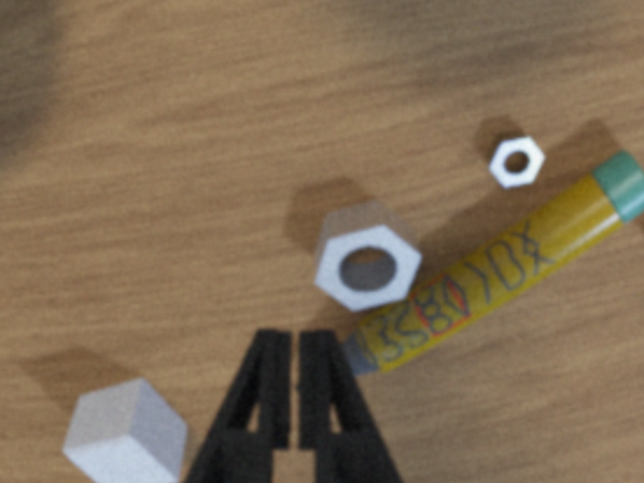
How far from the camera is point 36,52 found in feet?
0.51

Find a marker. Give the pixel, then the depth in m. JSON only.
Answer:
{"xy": [502, 267], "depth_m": 0.180}

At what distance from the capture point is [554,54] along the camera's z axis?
0.529 ft

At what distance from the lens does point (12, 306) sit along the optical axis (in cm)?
20.6

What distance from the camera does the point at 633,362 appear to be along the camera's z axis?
23.2 cm

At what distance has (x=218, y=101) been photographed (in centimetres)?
16.6

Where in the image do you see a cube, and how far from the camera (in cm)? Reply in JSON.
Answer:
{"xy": [127, 437], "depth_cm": 20.2}

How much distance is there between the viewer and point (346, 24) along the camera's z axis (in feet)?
0.51

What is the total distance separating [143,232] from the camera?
7.43 inches

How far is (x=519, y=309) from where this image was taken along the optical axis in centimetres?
21.1

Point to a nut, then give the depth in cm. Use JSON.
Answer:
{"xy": [372, 274], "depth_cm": 19.3}
